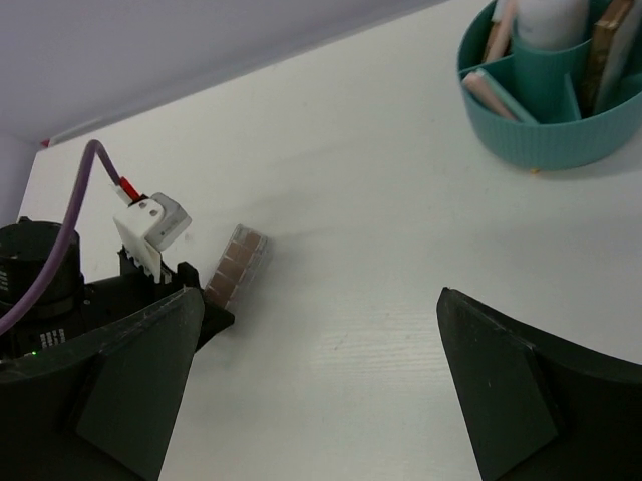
<question>By how much, and which way, is the white bottle off to the side of the gripper?</question>
<answer>Right by 6.0 in</answer>
<question>Depth reading at the white bottle?</question>
<answer>10.2 in</answer>
